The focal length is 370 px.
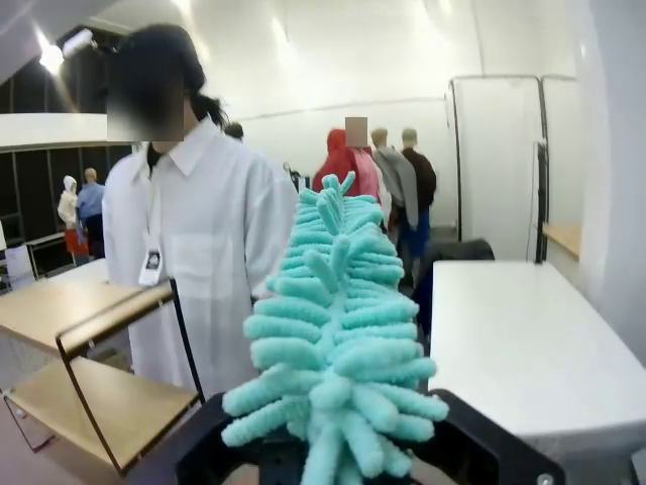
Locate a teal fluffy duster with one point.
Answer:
(338,334)

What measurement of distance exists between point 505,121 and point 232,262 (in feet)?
10.64

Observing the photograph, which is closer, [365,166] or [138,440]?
[138,440]

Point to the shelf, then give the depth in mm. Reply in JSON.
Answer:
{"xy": [91, 303], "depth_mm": 445}

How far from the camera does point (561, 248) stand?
181.3 cm

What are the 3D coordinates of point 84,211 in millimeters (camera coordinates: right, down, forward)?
(-3037, -511, 3909)

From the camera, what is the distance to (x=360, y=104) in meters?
4.94

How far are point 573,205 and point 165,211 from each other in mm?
3629

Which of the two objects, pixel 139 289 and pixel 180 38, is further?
pixel 180 38

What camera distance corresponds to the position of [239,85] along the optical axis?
5130mm

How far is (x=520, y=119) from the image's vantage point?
2966 mm

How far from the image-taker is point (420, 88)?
4751mm

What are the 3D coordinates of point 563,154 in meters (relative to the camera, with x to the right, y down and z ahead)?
(2.333, -0.950, 2.909)

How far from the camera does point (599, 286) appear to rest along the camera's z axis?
1.12 meters

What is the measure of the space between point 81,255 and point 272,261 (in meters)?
5.02

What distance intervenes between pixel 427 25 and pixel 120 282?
542.6 centimetres

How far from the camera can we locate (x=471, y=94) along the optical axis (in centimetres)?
303.1

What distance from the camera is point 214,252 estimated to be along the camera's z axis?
68.8cm

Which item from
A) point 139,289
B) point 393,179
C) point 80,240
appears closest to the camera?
point 139,289
